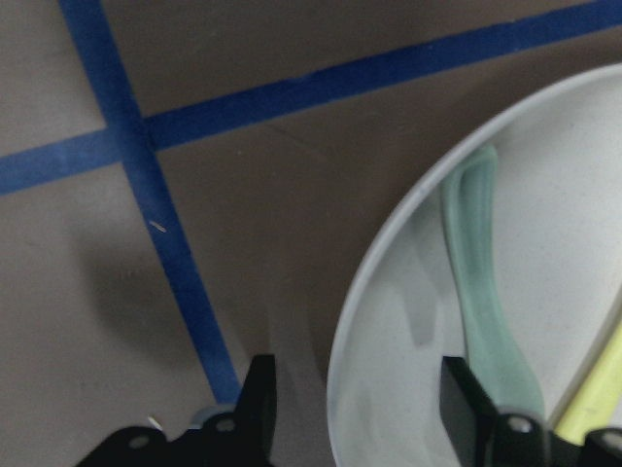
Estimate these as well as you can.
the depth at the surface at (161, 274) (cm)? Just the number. 15.8
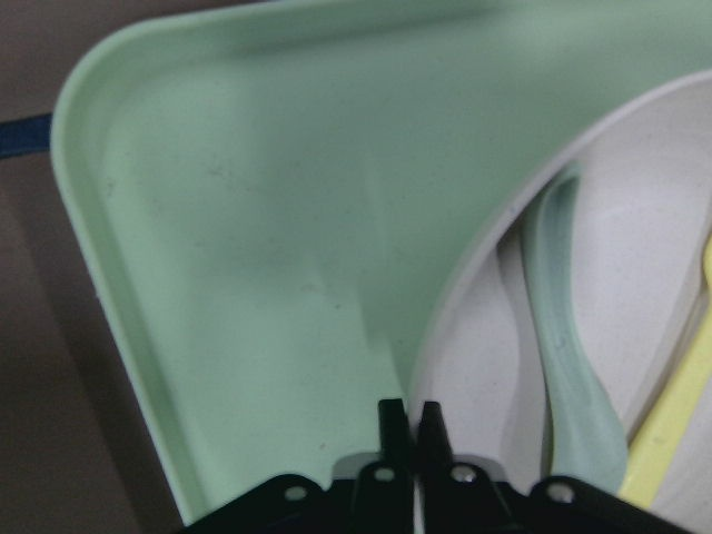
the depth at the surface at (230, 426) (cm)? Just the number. 19.3
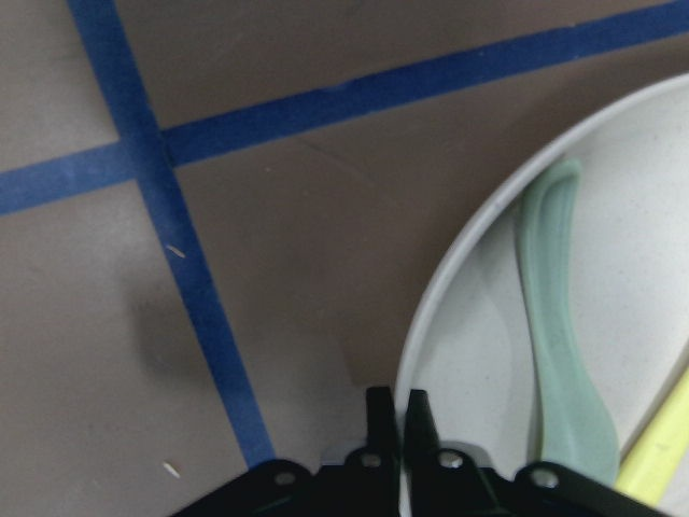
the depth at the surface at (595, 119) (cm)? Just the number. 16.0
